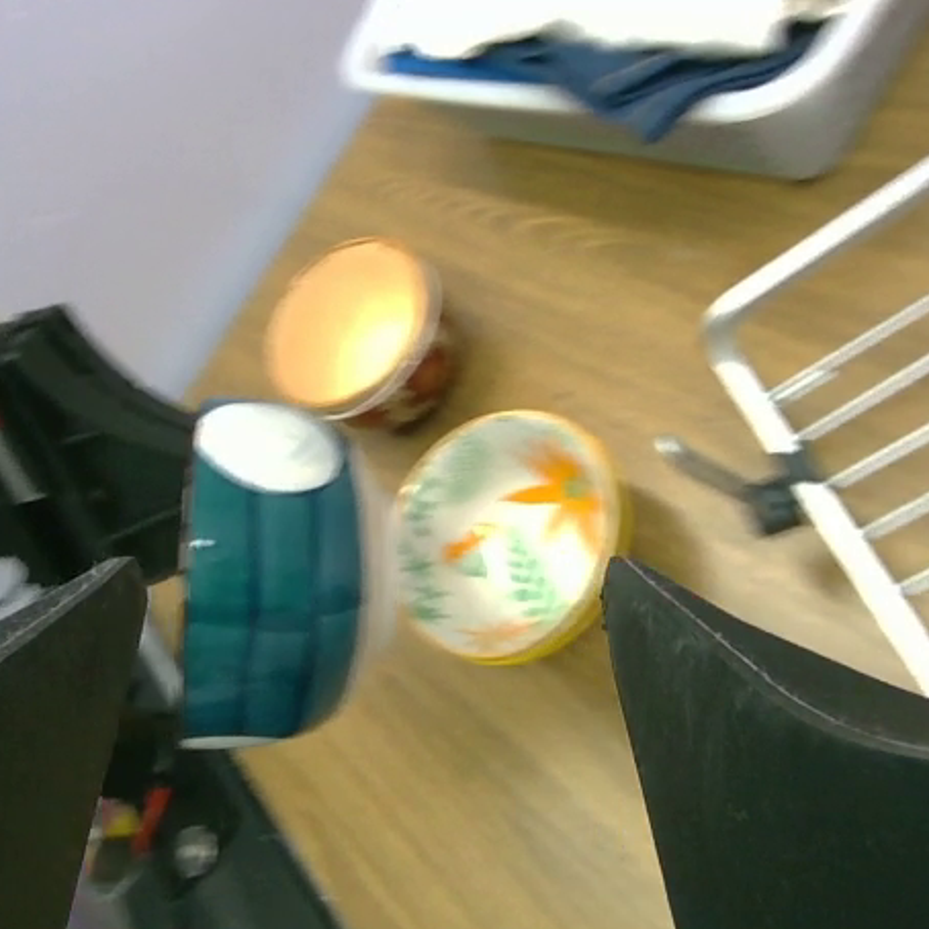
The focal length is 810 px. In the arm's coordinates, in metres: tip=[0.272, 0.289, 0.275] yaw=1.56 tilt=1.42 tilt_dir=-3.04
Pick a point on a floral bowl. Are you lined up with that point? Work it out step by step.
Floral bowl: pixel (512, 510)
Where the gripper would land if lowered straight down: (764, 765)
Offset right in the picture ≈ -0.092 m
Offset up in the picture ≈ 0.136 m
Picture right, in the arm's axes = (cos(yaw), sin(yaw)) = (cos(1.56), sin(1.56)) = (0.011, 1.000)
Picture up, in the arm's axes = (-sin(yaw), cos(yaw)) = (-1.000, 0.011)
Move = offset right * picture right + offset up * picture up = -0.092 * (0.011, 1.000) + 0.136 * (-1.000, 0.011) = (-0.137, -0.091) m
New position = tip + move = (0.272, 0.289) + (-0.137, -0.091) = (0.135, 0.198) m
Distance to move = sqrt((-0.137)^2 + (-0.091)^2) = 0.164 m
Lined up (within 0.02 m)? 0.164 >= 0.02, so no
